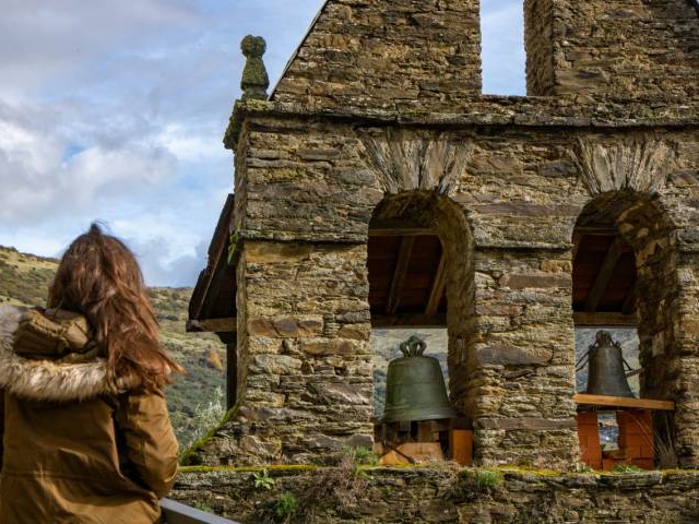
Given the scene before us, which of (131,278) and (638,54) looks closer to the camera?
(131,278)

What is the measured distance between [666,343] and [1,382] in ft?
23.0

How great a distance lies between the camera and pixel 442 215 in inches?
386

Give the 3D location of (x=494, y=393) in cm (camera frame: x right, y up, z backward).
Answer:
(110, -100, -901)

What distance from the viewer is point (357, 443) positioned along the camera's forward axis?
878cm

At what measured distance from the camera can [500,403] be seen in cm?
900

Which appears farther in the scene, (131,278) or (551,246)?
(551,246)

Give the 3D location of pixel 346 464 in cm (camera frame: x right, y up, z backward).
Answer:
(-2, -146, -848)

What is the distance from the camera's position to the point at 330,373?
890cm

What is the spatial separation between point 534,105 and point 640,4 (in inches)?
53.3

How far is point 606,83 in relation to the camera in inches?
383

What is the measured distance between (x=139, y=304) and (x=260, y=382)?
5301 millimetres

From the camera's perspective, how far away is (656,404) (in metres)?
9.31

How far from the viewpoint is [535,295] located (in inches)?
363

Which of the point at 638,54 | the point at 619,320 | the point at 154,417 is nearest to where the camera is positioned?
the point at 154,417

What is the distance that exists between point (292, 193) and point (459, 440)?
229 centimetres

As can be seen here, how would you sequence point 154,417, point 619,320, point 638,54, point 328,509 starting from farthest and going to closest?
point 619,320 → point 638,54 → point 328,509 → point 154,417

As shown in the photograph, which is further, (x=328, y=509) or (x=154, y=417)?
(x=328, y=509)

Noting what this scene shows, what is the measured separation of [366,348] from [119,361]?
18.4 ft

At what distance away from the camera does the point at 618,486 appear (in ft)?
28.4

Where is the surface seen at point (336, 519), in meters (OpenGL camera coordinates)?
(-0.09, -1.81, -8.33)

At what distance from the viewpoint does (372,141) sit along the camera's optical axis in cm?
932

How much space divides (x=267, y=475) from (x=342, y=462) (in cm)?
56
